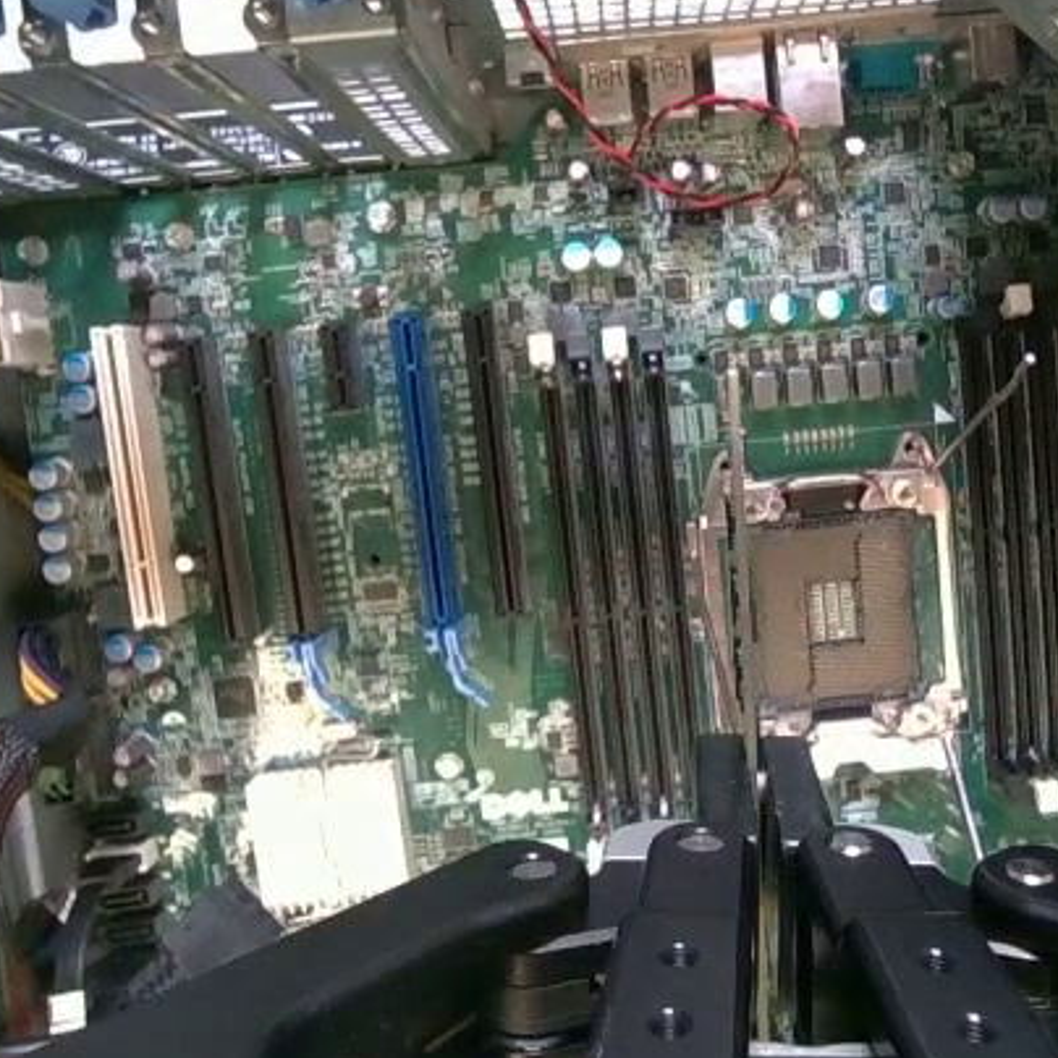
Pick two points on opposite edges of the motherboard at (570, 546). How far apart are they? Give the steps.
True size ≈ 22.2 cm
Opposite edges: (542, 116), (591, 853)
Size in the image = √((591 - 542)² + (853 - 116)²) = 739 px
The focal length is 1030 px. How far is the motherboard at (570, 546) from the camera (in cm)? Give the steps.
Distance from the camera = focal length × true size / size in the image = 1030 × 22.2 / 739 = 30.9 cm
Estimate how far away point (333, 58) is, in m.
0.20
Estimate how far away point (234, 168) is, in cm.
28.5
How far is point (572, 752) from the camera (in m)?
0.32
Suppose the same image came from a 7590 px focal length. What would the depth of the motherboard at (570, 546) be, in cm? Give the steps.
Distance from the camera = focal length × true size / size in the image = 7590 × 22.2 / 739 = 228.0 cm
